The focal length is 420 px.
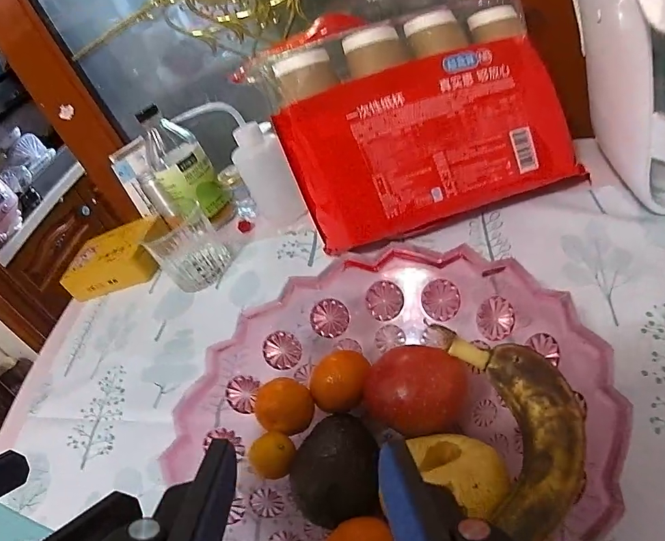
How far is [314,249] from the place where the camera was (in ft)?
1.52

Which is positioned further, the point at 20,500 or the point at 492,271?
the point at 20,500

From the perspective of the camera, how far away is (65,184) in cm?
138.0

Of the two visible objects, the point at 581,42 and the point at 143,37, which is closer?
the point at 581,42

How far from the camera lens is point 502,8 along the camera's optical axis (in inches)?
13.16

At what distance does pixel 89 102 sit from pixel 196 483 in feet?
2.19

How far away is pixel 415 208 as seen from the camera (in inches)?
15.15

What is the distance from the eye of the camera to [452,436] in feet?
0.70

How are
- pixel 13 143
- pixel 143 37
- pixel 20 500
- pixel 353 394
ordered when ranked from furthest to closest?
pixel 13 143 → pixel 143 37 → pixel 20 500 → pixel 353 394

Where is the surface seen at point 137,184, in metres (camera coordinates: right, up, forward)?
(-0.309, 0.148, 0.613)

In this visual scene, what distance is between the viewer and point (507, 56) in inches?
13.23

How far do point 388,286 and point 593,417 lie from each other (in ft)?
0.57

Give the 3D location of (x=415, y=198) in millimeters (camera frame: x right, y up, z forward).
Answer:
(77, 69, 381)

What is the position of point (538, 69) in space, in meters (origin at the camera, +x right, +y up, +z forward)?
(0.201, 0.204, 0.341)

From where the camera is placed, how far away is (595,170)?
0.41 metres

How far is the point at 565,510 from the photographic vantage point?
0.14 m

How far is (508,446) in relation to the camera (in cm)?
21.0

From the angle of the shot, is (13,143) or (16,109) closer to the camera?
(13,143)

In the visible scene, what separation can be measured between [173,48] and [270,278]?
1.238 ft

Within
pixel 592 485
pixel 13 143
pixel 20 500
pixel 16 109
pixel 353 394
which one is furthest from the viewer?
pixel 16 109

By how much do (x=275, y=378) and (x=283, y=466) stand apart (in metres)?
0.08

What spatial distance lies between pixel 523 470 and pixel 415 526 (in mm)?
125

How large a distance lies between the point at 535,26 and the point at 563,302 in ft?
1.21
